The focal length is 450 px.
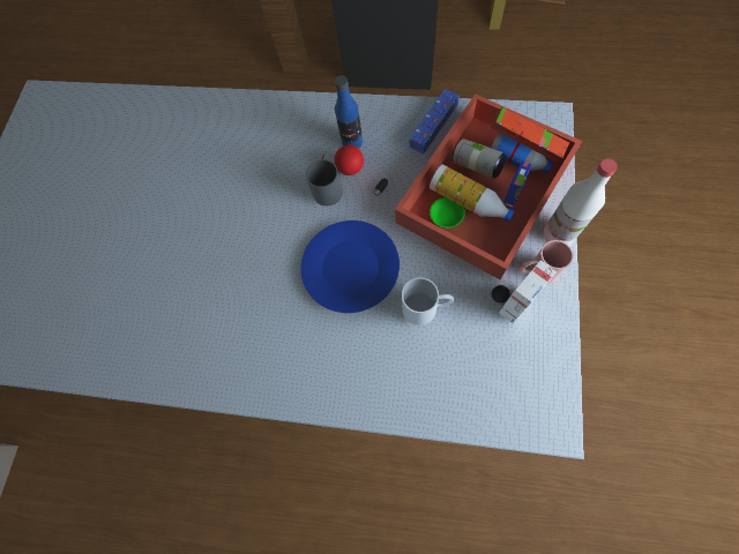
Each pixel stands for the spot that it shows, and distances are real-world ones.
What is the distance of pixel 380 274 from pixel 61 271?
851 millimetres

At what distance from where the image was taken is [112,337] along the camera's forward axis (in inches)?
44.66

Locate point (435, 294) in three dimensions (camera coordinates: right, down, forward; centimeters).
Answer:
(15.0, 4.0, 102.4)

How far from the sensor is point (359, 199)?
1.21 meters

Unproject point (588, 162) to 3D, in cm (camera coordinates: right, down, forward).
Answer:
(106.0, -55.7, 219.9)

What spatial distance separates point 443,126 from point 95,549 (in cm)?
204.7

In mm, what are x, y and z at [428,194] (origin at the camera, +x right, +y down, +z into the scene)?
(157, -217, 1196)

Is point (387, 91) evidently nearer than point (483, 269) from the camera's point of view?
No

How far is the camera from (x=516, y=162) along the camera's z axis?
3.821 feet

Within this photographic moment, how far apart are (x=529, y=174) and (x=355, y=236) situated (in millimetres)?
486

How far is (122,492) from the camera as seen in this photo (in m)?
1.86

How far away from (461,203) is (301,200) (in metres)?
0.42

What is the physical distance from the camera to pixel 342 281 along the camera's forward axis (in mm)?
1132

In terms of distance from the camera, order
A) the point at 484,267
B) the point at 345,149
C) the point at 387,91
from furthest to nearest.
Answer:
1. the point at 387,91
2. the point at 345,149
3. the point at 484,267

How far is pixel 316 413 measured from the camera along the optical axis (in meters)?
1.03

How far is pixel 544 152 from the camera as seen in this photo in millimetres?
1128

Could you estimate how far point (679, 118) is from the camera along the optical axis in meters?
2.24

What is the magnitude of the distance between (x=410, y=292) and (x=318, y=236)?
0.932ft

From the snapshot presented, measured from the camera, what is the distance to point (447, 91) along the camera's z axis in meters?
1.26

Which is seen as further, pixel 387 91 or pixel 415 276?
pixel 387 91

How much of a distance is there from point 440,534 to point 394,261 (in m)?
1.19

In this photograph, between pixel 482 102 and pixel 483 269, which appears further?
pixel 482 102

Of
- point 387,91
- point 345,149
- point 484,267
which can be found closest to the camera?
point 484,267
